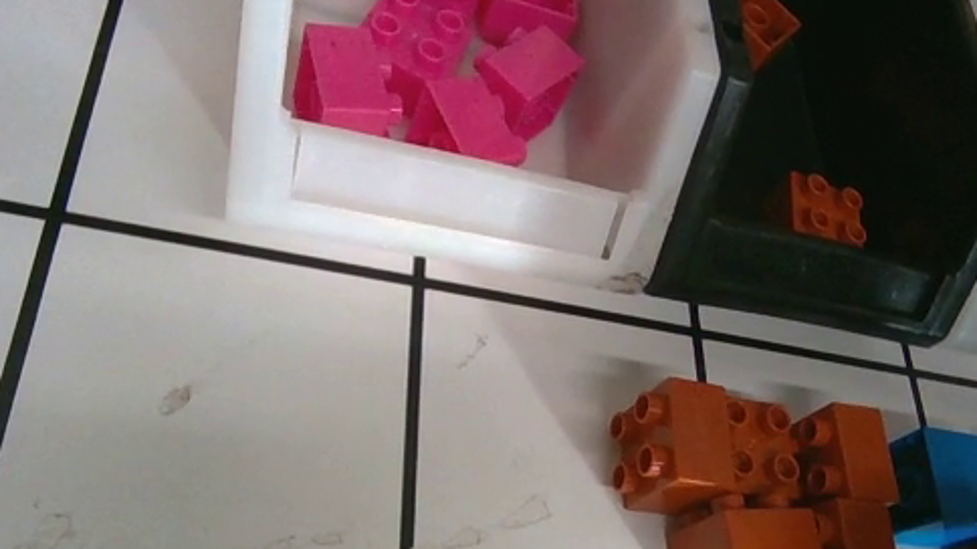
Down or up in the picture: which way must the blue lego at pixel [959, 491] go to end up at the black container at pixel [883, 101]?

up

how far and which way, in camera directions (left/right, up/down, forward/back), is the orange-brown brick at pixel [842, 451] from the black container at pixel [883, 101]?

left: 43 mm, down: 132 mm, back: 70 mm

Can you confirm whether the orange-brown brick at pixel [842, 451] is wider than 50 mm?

no

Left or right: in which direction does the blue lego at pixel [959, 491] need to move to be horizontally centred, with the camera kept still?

left

